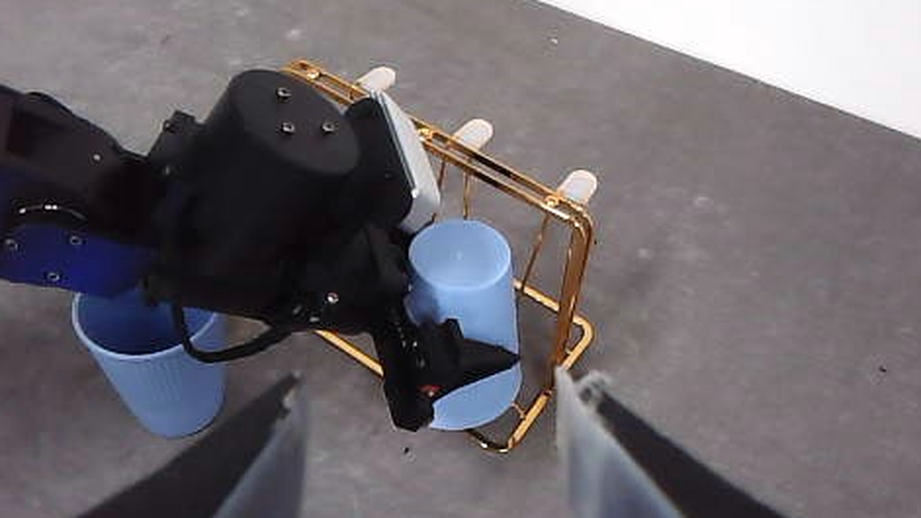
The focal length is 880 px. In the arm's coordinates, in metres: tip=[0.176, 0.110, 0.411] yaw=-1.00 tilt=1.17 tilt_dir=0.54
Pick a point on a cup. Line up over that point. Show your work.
Cup: pixel (460, 257)
Going straight down, the gripper lands: below the image
Gap right in the image ≈ 0.021 m
Gap up in the image ≈ 0.187 m
Image right, in the arm's axes = (cos(yaw), sin(yaw)) = (cos(-1.00), sin(-1.00)) = (0.540, -0.841)
Image up, in the arm's axes = (-sin(yaw), cos(yaw)) = (0.841, 0.540)
Move = gap right × image right + gap up × image up = 0.021 × (0.540, -0.841) + 0.187 × (0.841, 0.540) = (0.169, 0.083) m
Goal = tip + move = (0.176, 0.110) + (0.169, 0.083) = (0.345, 0.193) m
Distance to move = √(0.169² + 0.083²) = 0.188 m
Lined up to begin with (within 0.02 m)? 0.188 ≥ 0.02, so no
